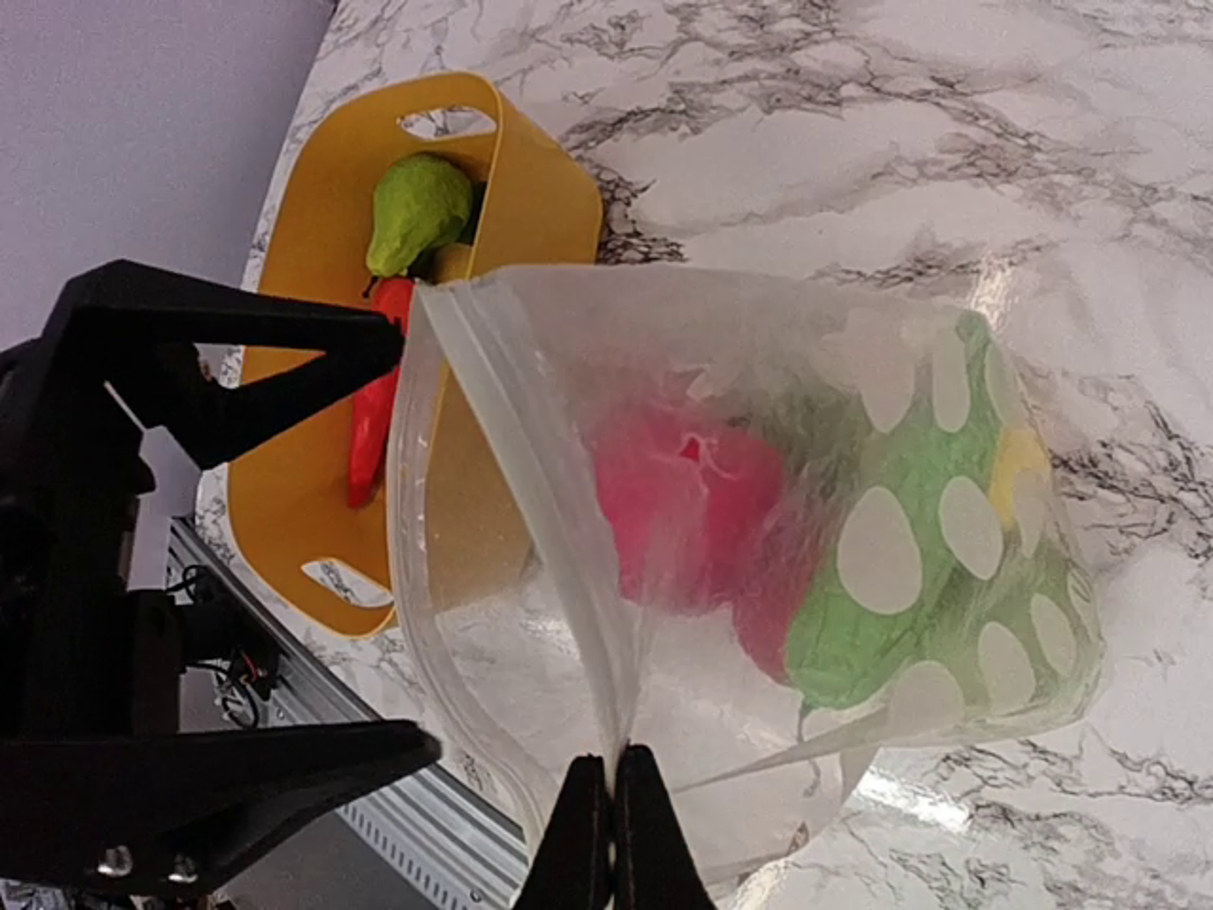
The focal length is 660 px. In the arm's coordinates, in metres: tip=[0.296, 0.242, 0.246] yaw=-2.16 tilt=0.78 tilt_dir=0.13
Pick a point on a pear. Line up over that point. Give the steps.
Pear: at (423, 194)
Where the gripper would land: (863, 598)
Error right in the picture ≈ -0.242 m
Error up in the picture ≈ 0.249 m
Picture right, in the arm's axes = (cos(yaw), sin(yaw)) = (cos(-2.16), sin(-2.16)) = (-0.556, -0.831)
Picture up, in the arm's axes = (-sin(yaw), cos(yaw)) = (0.831, -0.556)
Move = error right × picture right + error up × picture up = -0.242 × (-0.556, -0.831) + 0.249 × (0.831, -0.556) = (0.341, 0.063) m
New position = tip + move = (0.296, 0.242) + (0.341, 0.063) = (0.637, 0.305) m
Distance to move = √(0.341² + 0.063²) = 0.347 m
Lined up already (within 0.02 m)? 0.347 ≥ 0.02, so no
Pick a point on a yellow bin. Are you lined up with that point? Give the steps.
Yellow bin: at (292, 520)
Where the gripper would land: (863, 598)
Error right in the picture ≈ -0.356 m
Error up in the picture ≈ 0.038 m
Picture right, in the arm's axes = (cos(yaw), sin(yaw)) = (cos(-2.16), sin(-2.16)) = (-0.556, -0.831)
Picture up, in the arm's axes = (-sin(yaw), cos(yaw)) = (0.831, -0.556)
Move = error right × picture right + error up × picture up = -0.356 × (-0.556, -0.831) + 0.038 × (0.831, -0.556) = (0.230, 0.275) m
New position = tip + move = (0.296, 0.242) + (0.230, 0.275) = (0.526, 0.517) m
Distance to move = √(0.230² + 0.275²) = 0.359 m
Lined up (within 0.02 m)? 0.359 ≥ 0.02, so no
